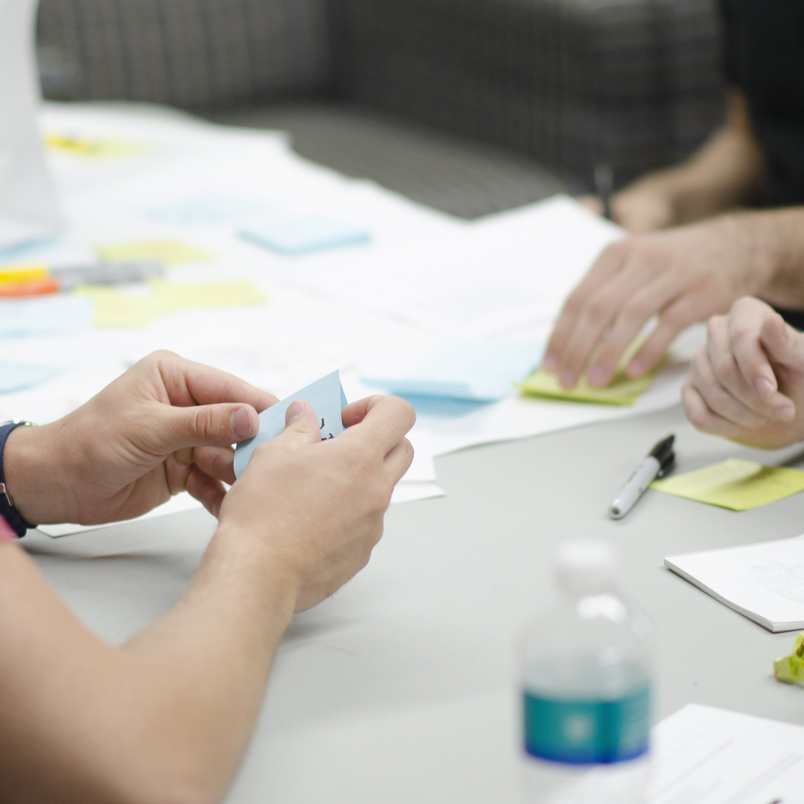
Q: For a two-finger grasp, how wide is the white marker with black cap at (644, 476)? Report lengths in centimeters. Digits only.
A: 1.3
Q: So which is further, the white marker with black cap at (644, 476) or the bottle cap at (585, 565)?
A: white marker with black cap
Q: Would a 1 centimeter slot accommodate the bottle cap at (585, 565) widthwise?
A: No.
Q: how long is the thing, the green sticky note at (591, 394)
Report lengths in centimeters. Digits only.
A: 9.6
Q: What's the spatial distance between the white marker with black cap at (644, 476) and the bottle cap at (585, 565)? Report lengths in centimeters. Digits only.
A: 30.2
